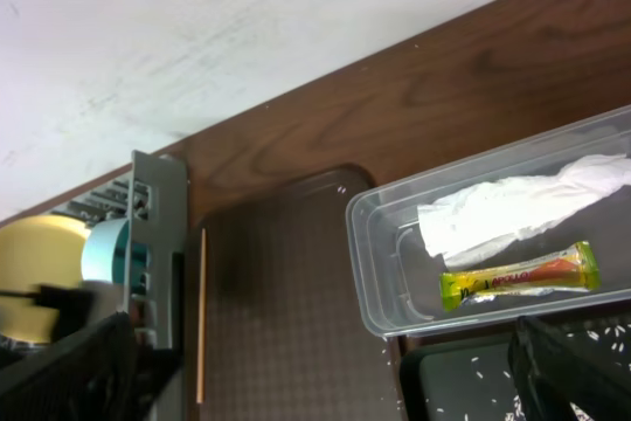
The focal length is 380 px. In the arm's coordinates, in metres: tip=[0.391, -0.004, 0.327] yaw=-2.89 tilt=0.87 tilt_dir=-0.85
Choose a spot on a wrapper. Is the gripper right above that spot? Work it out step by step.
Wrapper: pixel (521, 278)
Spot straight below the gripper: (478, 341)
Offset right in the image ≈ 0.046 m
Offset up in the image ≈ 0.055 m
Image right, in the arm's axes = (cos(yaw), sin(yaw)) = (cos(-2.89), sin(-2.89)) = (-0.969, -0.249)
Image up, in the arm's axes = (-sin(yaw), cos(yaw)) = (0.249, -0.969)
Move = offset right · image right + offset up · image up = 0.046 · (-0.969, -0.249) + 0.055 · (0.249, -0.969) = (-0.031, -0.065) m
Goal = tip + move = (0.391, -0.004) + (-0.031, -0.065) = (0.360, -0.069) m
Length of the move = √((-0.031)² + (-0.065)²) = 0.072 m
Lined up (within 0.02 m)? 0.072 ≥ 0.02, so no
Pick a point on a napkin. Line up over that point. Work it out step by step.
Napkin: pixel (521, 205)
Spot straight below the gripper: (478, 341)
Offset right in the image ≈ 0.055 m
Offset up in the image ≈ 0.123 m
Image right, in the arm's axes = (cos(yaw), sin(yaw)) = (cos(-2.89), sin(-2.89)) = (-0.969, -0.249)
Image up, in the arm's axes = (-sin(yaw), cos(yaw)) = (0.249, -0.969)
Move = offset right · image right + offset up · image up = 0.055 · (-0.969, -0.249) + 0.123 · (0.249, -0.969) = (-0.023, -0.133) m
Goal = tip + move = (0.391, -0.004) + (-0.023, -0.133) = (0.368, -0.137) m
Length of the move = √((-0.023)² + (-0.133)²) = 0.135 m
Lined up already (within 0.02 m)? 0.135 ≥ 0.02, so no
